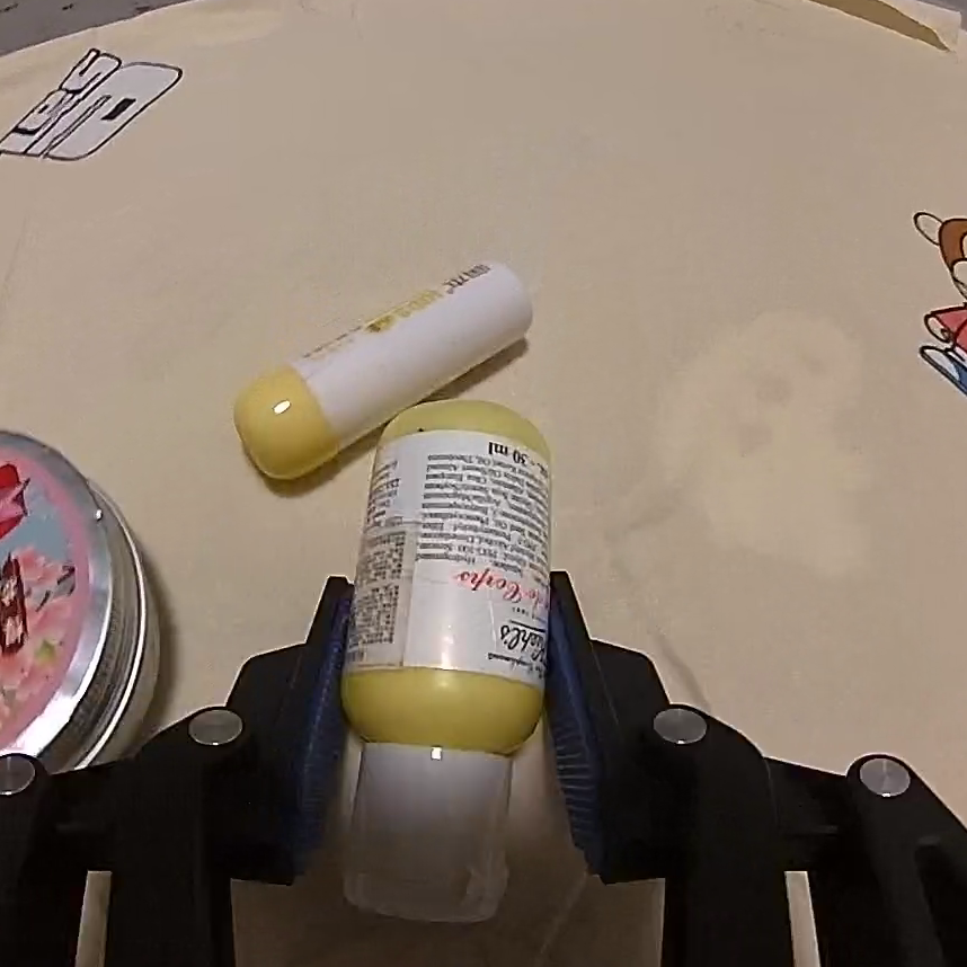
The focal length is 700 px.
Sweeping the gripper from the image's right edge toward its left edge, which object does it meet first, the yellow cap near [285, 426] or the small bottle near [449, 552]?
The small bottle.

To shift the view from the small bottle near [449, 552] toward the yellow cap near [285, 426], should the camera pan left or right?
Left.

